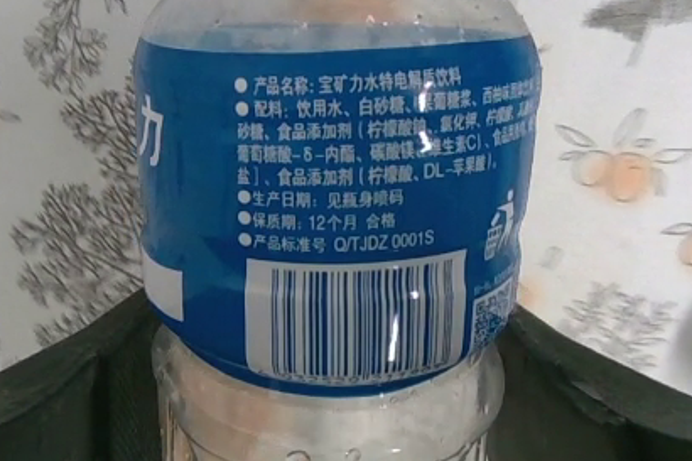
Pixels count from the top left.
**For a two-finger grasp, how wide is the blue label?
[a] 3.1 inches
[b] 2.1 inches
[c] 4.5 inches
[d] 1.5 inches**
b

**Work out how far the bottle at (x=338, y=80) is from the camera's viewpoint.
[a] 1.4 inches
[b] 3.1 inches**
b

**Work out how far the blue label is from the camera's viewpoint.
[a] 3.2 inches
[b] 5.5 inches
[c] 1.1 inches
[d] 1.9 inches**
a

